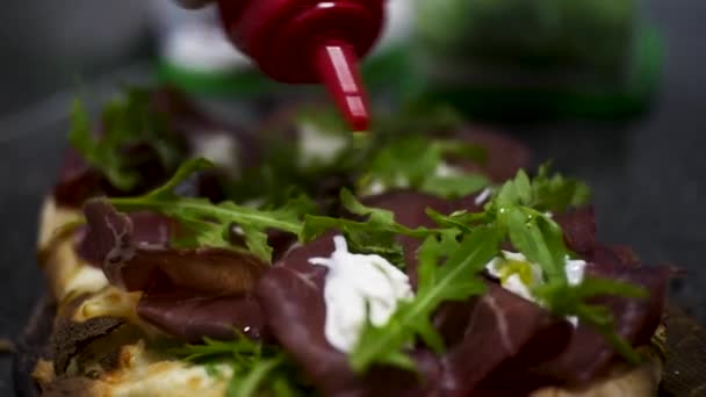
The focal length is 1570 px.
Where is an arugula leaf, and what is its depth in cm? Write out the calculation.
Location: (217, 215)
Endpoints: (110, 199), (299, 231)
Size in the image = sqrt((299 - 110)^2 + (231 - 199)^2) = 192 px
True size: about 8.1 cm
Depth = focal length * true size / size in the image = 1570 * 8.1 / 192 = 66.2 cm
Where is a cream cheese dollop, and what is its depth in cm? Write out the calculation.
Location: (359, 293)
Endpoints: (341, 351), (370, 255)
Size in the image = sqrt((370 - 341)^2 + (351 - 255)^2) = 100 px
True size: about 3.7 cm
Depth = focal length * true size / size in the image = 1570 * 3.7 / 100 = 58.1 cm
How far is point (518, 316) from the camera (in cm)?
57.2
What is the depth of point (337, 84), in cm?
65.8
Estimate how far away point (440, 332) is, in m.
0.580
